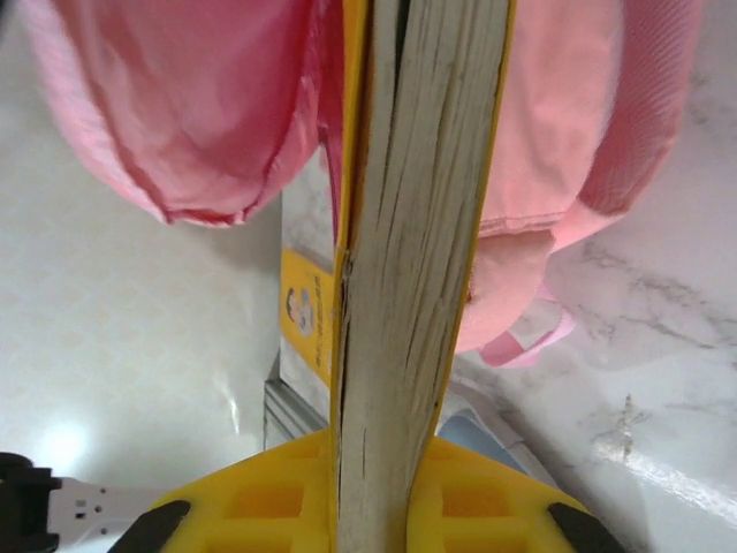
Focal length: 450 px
So how far away from us is the yellow book at pixel (420, 230) in this picture?
Answer: Around 62 mm.
Where along the depth axis is pixel (61, 264), counting from the camera?
Answer: Around 649 mm.
How far is pixel (615, 365) from where the picture was taken?
Answer: Around 263 mm.
Pixel (696, 490) and pixel (346, 421): which one is nearer to the camera?
Answer: Pixel (346, 421).
Between pixel (717, 83) and pixel (30, 212), which is further from where the shot was taken?
Answer: Pixel (30, 212).
How far is it from the yellow book at pixel (420, 230) over to pixel (346, 421)?
Answer: Around 30 mm.
Would you say pixel (673, 513) sits under 500 mm away from the camera? (yes/no)
Answer: Yes.
